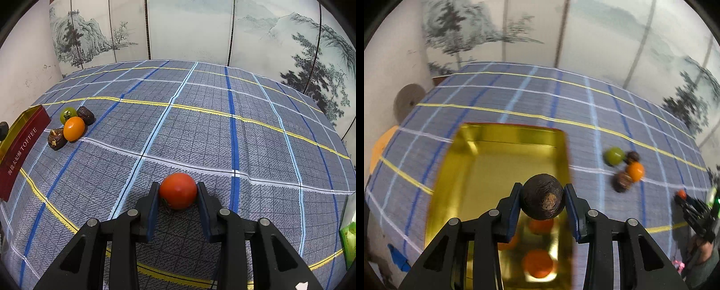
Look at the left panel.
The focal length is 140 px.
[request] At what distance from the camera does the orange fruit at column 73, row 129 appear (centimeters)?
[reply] 15.7 cm
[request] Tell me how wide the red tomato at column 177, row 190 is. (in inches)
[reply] 1.1 in
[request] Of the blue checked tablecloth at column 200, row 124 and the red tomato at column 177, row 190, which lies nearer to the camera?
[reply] the red tomato
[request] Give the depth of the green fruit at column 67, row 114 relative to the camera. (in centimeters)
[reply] 17.8 cm
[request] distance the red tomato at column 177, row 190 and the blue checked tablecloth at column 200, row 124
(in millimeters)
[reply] 114 mm
